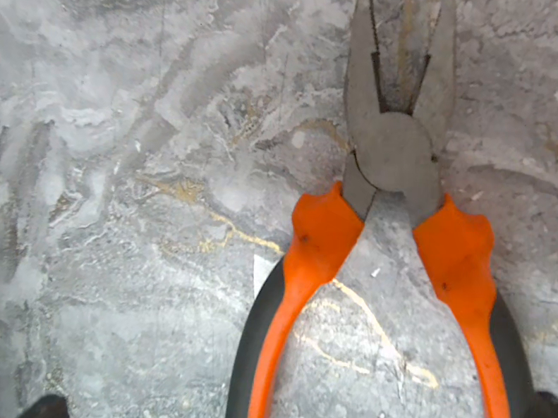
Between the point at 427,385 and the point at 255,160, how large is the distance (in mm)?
87

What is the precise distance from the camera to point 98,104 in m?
0.171

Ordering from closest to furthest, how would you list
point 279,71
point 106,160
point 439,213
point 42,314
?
point 439,213
point 279,71
point 106,160
point 42,314

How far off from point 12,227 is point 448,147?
0.551 ft

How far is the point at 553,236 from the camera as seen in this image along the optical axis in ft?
0.434

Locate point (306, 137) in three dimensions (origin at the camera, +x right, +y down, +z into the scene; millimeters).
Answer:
(9, -22, 149)

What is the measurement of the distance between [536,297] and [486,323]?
0.89 inches

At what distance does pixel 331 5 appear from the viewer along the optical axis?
0.138 m

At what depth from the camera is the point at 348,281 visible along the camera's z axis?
15.5cm

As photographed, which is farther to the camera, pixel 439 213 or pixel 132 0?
pixel 132 0

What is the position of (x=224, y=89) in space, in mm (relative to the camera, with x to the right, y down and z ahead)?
(-18, -37, 154)

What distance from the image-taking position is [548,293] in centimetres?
13.6

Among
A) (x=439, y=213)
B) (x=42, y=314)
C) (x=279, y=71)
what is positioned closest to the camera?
(x=439, y=213)

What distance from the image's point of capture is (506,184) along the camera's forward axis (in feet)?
0.438

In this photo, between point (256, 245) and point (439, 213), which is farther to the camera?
point (256, 245)

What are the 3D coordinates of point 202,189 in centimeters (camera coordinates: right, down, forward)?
(-2.6, -0.7, 16.5)

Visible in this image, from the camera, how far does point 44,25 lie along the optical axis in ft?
0.561

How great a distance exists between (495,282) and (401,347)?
3.5 cm

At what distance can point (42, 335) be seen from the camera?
20.2 cm

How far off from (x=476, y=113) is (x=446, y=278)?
4.5cm

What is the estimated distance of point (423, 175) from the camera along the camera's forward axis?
0.408ft

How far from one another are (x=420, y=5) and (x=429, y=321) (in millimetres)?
89

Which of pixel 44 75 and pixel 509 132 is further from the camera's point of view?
pixel 44 75
